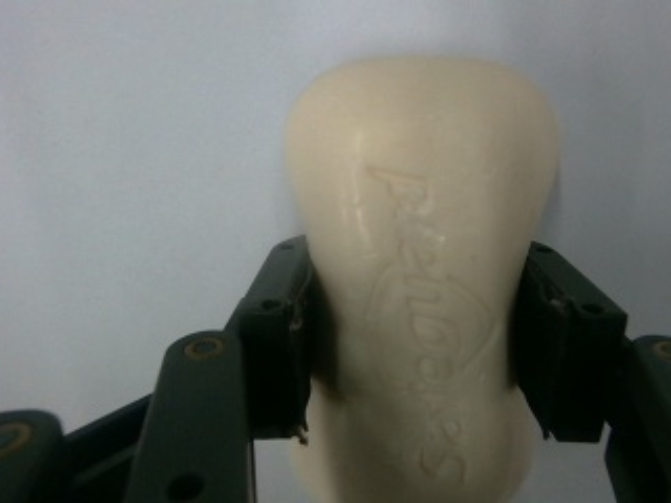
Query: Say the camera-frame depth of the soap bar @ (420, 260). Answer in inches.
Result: 2.6 inches
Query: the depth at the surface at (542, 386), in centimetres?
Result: 7.1 centimetres
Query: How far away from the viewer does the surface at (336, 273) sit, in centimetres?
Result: 7.2 centimetres
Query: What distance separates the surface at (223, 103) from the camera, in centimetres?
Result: 10.7 centimetres
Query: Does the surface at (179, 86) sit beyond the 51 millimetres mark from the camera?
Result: yes
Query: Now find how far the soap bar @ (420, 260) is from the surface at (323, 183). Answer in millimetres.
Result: 19 millimetres
